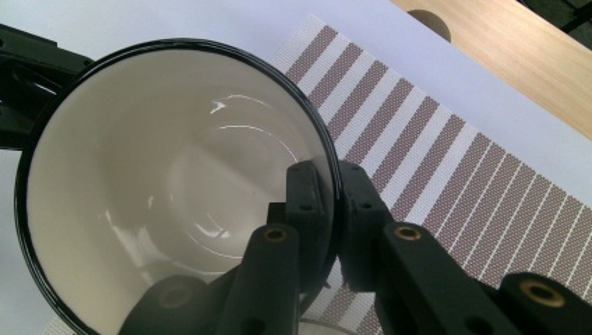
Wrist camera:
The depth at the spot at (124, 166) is 10 cm.
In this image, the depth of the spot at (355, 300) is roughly 19 cm.
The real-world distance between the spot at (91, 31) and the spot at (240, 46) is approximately 10 cm.
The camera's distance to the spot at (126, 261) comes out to 9 cm.
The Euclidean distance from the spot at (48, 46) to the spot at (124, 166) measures 5 cm.
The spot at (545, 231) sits 21 cm from the camera.
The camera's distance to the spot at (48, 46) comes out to 10 cm.
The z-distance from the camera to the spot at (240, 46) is 22 cm.
